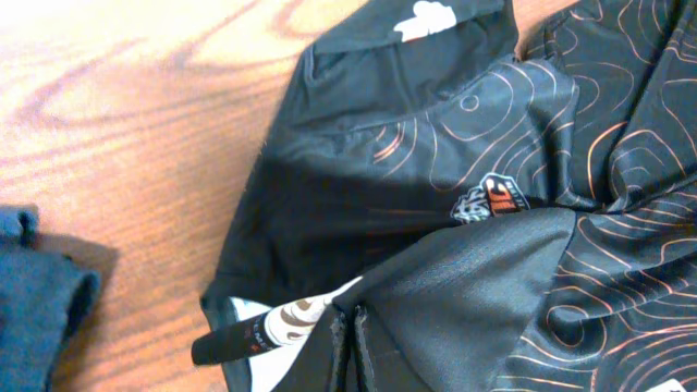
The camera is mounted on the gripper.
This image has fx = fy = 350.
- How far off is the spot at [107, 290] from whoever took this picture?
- 22.2 cm
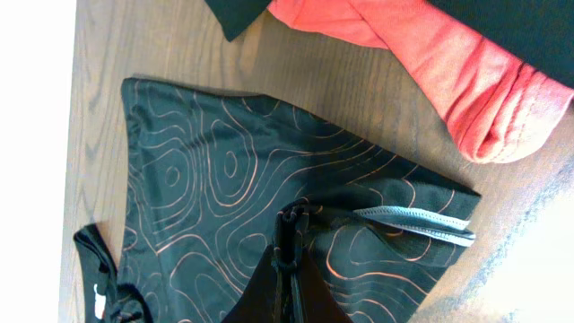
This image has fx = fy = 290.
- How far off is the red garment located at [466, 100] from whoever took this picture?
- 16.5 cm
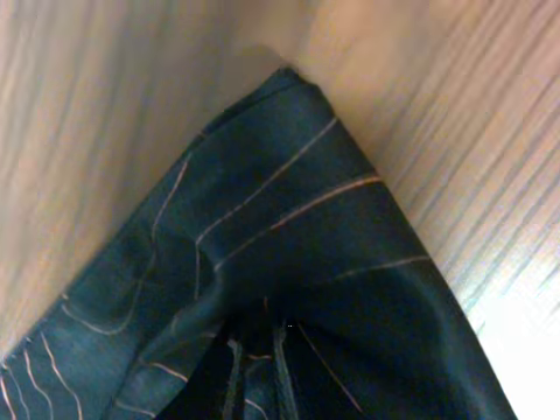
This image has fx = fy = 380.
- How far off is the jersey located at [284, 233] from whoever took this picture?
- 9.3 cm
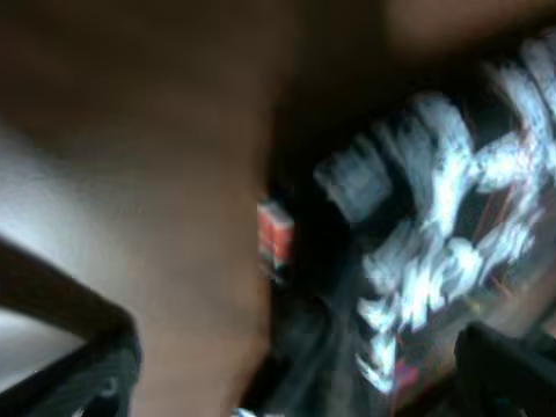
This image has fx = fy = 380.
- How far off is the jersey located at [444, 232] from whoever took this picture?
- 10.2 cm
